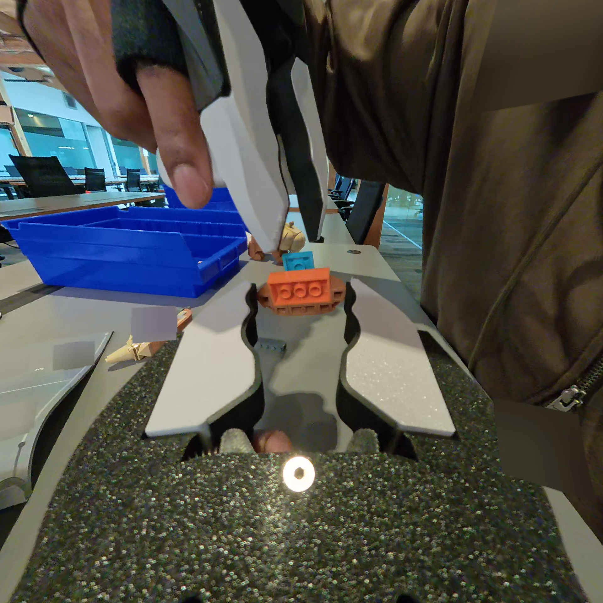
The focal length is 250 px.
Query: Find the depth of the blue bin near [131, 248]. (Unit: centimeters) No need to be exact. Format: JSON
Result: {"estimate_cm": 35}
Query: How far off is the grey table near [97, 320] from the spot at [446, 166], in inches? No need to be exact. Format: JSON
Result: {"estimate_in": 18}
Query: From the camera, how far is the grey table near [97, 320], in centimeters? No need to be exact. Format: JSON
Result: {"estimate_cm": 33}
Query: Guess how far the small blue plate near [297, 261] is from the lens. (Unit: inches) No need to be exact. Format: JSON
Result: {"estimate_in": 5}
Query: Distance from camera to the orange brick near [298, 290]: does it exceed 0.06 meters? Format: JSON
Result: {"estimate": true}
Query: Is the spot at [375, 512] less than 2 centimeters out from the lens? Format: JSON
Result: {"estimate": false}
